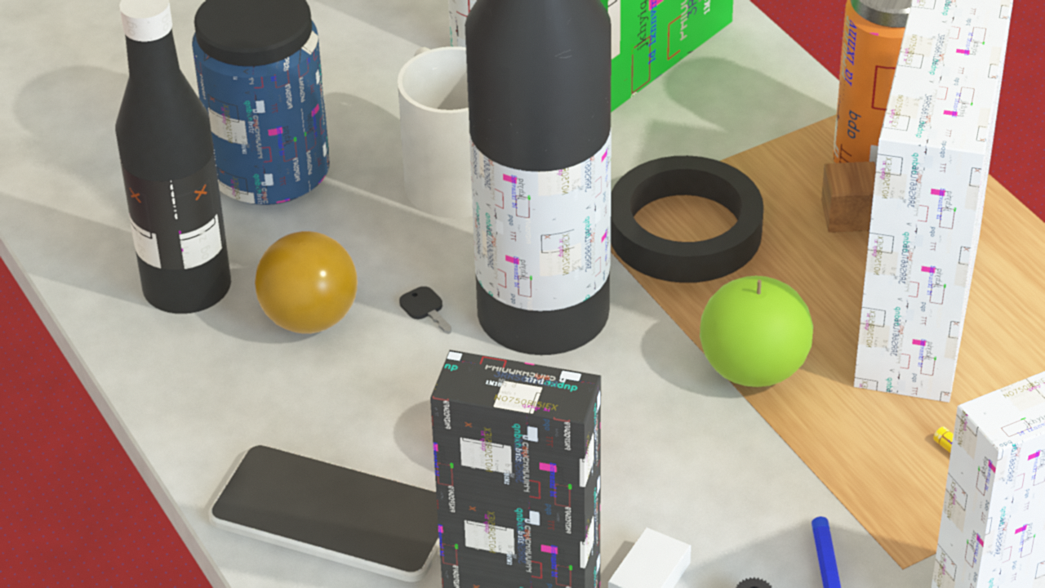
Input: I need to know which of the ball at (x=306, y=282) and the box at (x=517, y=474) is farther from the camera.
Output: The ball
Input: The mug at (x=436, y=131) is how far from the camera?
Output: 5.4ft
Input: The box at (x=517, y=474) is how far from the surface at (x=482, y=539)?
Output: 0.2ft
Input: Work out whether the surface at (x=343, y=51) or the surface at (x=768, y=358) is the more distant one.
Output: The surface at (x=343, y=51)
